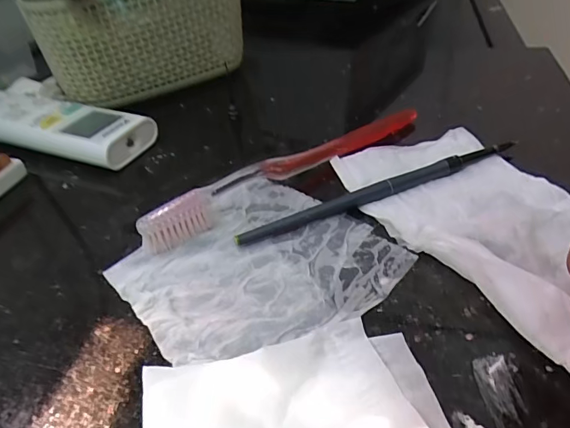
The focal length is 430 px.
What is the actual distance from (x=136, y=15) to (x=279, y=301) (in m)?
0.242

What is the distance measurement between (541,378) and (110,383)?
0.152 m

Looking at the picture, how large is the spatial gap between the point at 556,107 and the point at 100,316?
299mm

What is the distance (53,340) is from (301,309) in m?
0.101

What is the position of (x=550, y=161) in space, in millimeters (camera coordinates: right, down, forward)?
(148, -29, 240)

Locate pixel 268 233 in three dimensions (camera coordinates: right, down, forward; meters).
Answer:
(-0.008, 0.010, 0.207)

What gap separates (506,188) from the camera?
218mm

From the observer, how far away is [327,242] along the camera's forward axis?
8.05 inches

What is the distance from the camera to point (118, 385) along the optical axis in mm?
156

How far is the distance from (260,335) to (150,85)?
0.248m

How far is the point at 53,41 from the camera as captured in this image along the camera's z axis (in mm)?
298

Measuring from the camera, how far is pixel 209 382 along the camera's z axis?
0.142m

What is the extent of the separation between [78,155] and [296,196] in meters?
0.147

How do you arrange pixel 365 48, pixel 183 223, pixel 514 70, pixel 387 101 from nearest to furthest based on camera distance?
1. pixel 183 223
2. pixel 514 70
3. pixel 365 48
4. pixel 387 101

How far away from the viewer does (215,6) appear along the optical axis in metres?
0.333

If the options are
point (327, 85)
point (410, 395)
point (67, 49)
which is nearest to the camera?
point (410, 395)

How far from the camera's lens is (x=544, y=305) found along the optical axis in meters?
0.152

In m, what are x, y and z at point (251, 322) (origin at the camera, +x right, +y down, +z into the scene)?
(-0.013, 0.043, 0.172)

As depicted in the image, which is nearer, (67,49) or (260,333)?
(260,333)

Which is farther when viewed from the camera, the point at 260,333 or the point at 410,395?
the point at 260,333

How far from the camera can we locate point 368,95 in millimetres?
778

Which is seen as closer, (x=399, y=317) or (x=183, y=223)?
(x=399, y=317)

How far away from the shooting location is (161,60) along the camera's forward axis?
333 millimetres
